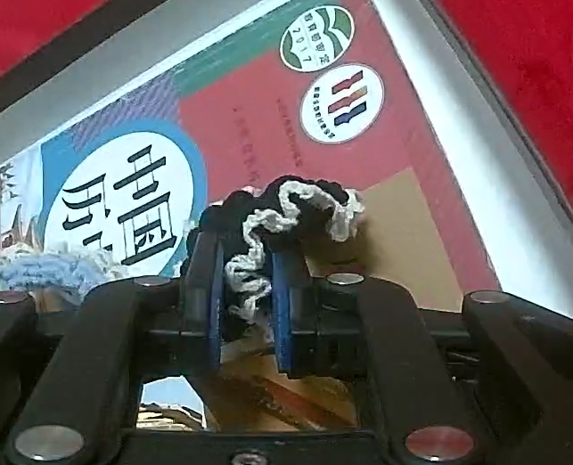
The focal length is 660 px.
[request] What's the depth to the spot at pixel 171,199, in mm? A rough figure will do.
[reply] Roughly 235mm.
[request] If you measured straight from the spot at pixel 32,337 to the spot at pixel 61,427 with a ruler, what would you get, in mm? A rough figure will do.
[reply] Roughly 29mm.
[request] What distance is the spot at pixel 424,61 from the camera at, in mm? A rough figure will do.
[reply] Roughly 205mm.
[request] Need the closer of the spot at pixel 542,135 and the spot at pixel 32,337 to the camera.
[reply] The spot at pixel 32,337.
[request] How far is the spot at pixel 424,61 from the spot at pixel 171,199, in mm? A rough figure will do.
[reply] Roughly 100mm.
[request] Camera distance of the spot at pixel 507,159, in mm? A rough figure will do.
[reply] Roughly 172mm.
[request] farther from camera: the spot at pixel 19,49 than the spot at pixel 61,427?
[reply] Yes.
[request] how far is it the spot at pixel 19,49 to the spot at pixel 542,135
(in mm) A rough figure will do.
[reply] Roughly 296mm.
